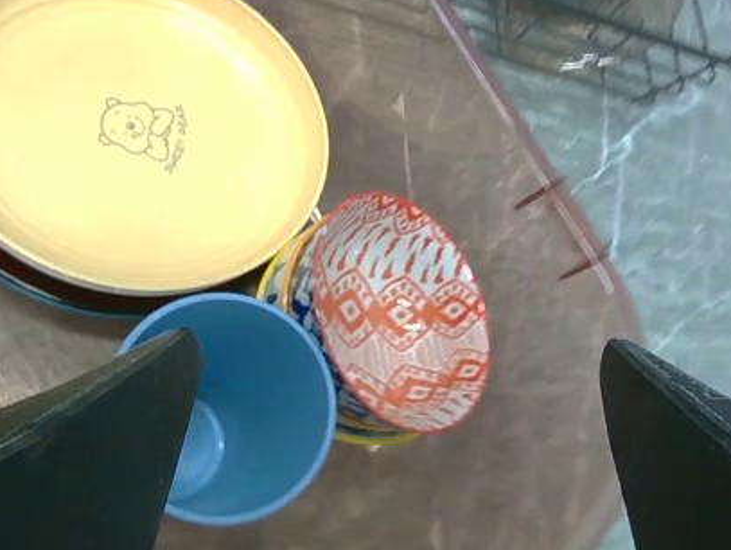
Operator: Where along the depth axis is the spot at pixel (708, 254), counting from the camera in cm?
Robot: 62.1cm
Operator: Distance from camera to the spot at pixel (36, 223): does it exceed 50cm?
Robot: No
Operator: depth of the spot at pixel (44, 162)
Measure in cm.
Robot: 36.2cm
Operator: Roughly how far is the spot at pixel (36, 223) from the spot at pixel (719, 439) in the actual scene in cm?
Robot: 33.2cm
